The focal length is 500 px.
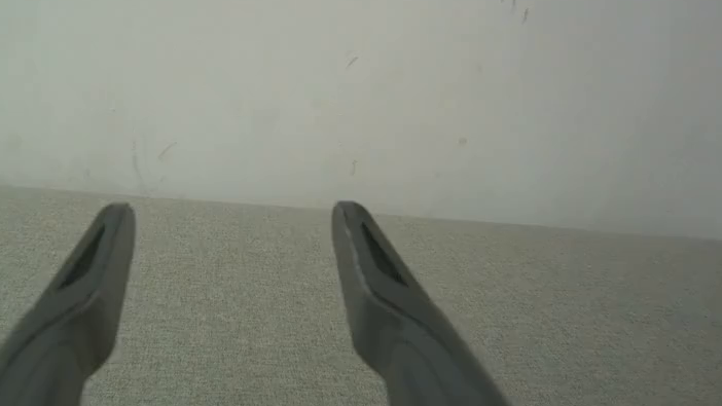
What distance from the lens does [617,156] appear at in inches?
28.12

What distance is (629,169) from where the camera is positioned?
728 mm

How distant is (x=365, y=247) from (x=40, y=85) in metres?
0.565

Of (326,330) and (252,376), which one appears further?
(326,330)

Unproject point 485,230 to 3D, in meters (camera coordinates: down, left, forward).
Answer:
(0.026, -0.117, 0.524)

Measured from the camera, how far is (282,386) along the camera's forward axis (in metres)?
0.274

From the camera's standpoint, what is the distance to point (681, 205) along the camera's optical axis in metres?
0.773

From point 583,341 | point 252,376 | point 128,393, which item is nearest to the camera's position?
point 128,393

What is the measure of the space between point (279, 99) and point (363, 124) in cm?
10.7

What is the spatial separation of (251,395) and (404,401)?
0.695ft

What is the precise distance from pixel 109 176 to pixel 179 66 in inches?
6.58

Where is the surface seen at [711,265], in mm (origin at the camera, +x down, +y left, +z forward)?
(59, -328, 550)

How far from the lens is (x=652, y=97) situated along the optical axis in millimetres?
684

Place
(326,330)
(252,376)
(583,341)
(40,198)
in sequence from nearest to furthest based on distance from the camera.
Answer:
(252,376) → (326,330) → (583,341) → (40,198)

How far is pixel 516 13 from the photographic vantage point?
596mm

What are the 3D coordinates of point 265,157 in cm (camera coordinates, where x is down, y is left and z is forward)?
(-5.5, 11.6, 61.0)

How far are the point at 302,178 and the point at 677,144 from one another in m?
0.480

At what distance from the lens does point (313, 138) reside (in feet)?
2.006

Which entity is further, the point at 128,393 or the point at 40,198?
the point at 40,198

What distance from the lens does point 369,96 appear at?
602 millimetres

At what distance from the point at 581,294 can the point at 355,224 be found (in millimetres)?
384

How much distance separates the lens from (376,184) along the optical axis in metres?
0.660

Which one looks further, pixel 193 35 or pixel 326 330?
pixel 193 35
